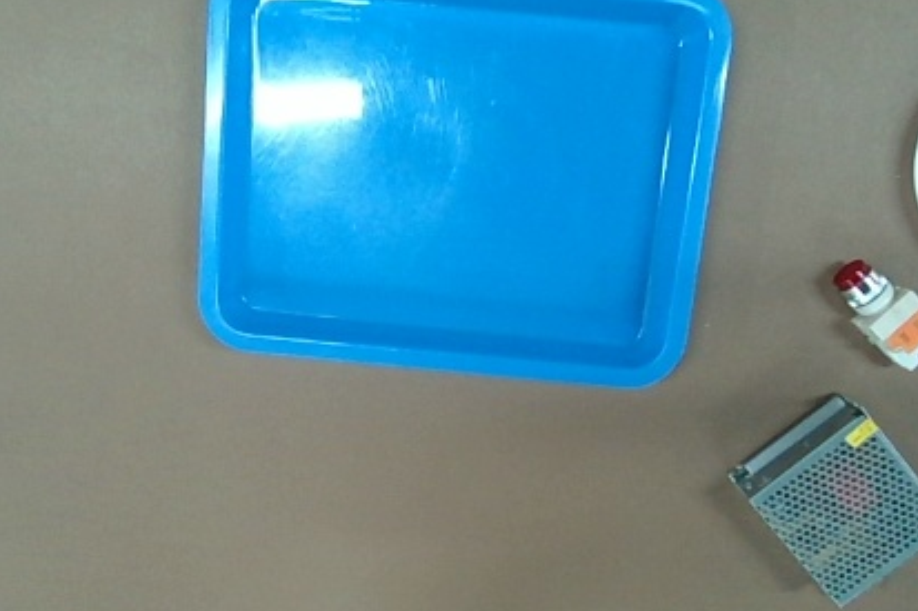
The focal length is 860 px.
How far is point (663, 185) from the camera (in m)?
0.59
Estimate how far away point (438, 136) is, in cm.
58.6
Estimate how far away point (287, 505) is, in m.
0.65
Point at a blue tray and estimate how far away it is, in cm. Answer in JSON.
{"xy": [456, 149], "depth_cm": 58.8}
